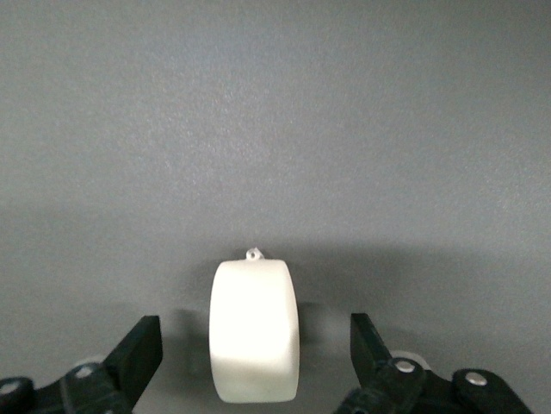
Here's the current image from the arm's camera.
How much distance separates the camera from the spot at (176,173)? Tell me briefly.
=> The depth of the spot at (176,173) is 167 millimetres.
I need to know which of the white bun at pixel (255,332) and the spot at (171,116) is farther from the camera. Answer in a sentence.
=> Seen from the camera, of the white bun at pixel (255,332) and the spot at (171,116) the further one is the spot at (171,116).
What distance is the spot at (145,307) from the camera at? Tell me briefly.
=> The spot at (145,307) is at a depth of 170 millimetres.
Find the depth of the spot at (374,134). Answer in a sentence.
=> From the viewpoint of this photo, the spot at (374,134) is 164 millimetres away.
how far away is the spot at (440,83) from the camera in this shot
Tell me briefly.
=> The spot at (440,83) sits 163 millimetres from the camera.
I want to know how far the white bun at pixel (255,332) is from the spot at (171,116). Answer in a sentence.
=> In the real scene, the white bun at pixel (255,332) and the spot at (171,116) are separated by 111 millimetres, point to point.
Depth reading at the spot at (91,309)? Answer in a sentence.
=> In this image, the depth of the spot at (91,309) is roughly 171 millimetres.
The spot at (486,28) is how far from the camera? Answer in a sentence.
=> Seen from the camera, the spot at (486,28) lies at a depth of 161 millimetres.
